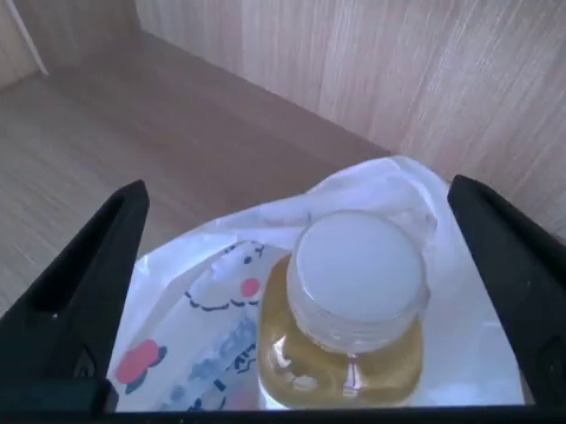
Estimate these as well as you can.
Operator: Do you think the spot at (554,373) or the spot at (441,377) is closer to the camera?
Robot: spot at (554,373)
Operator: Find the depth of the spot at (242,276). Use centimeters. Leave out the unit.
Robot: 23.2
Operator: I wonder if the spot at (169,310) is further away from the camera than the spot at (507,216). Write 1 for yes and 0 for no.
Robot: 1
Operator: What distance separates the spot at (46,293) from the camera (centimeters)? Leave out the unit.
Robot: 7.4
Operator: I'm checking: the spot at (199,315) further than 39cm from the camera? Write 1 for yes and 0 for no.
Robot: 0
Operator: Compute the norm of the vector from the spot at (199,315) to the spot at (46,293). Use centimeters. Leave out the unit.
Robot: 15.8
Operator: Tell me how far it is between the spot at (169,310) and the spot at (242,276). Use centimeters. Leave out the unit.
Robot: 4.7
